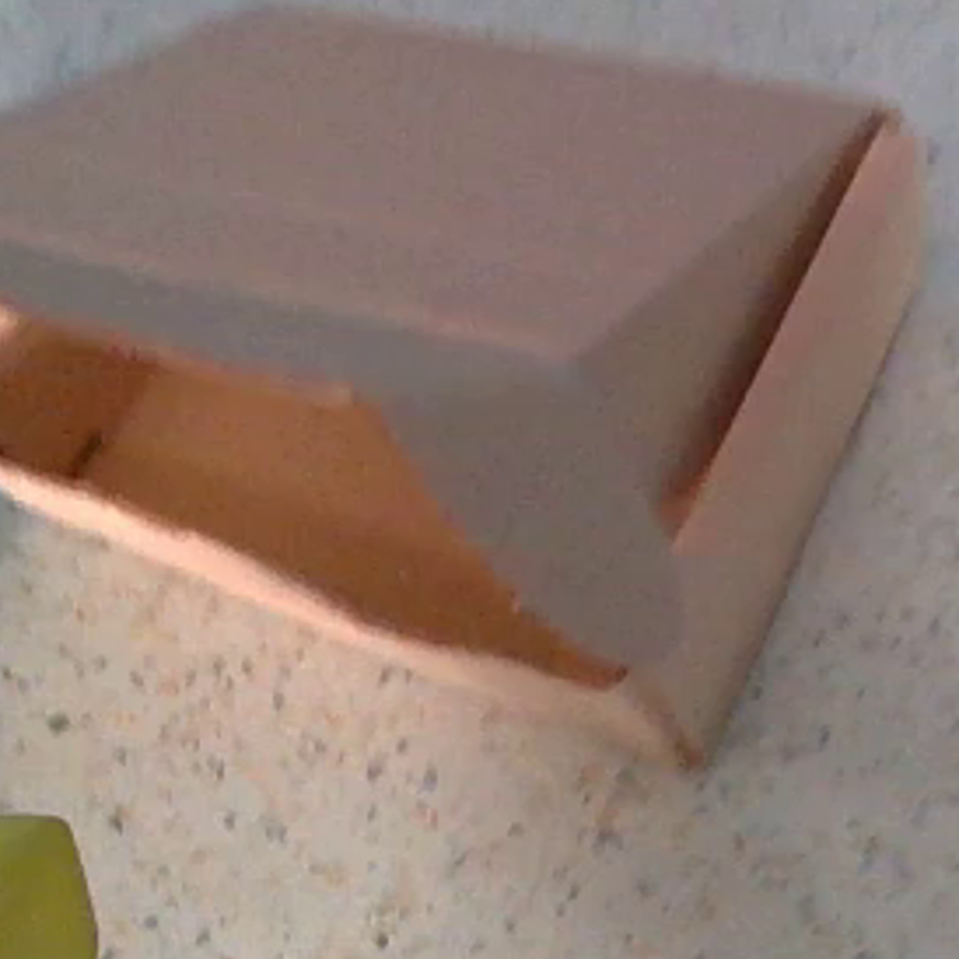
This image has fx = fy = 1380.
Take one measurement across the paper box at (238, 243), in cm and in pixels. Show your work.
Physical span: about 10.8 cm
Endpoints: (126, 544), (323, 17)
Apparent span = sqrt((323 - 126)^2 + (544 - 17)^2) = 563 px
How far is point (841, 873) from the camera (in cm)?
20.2
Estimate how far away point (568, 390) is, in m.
0.156
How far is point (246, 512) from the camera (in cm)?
25.7
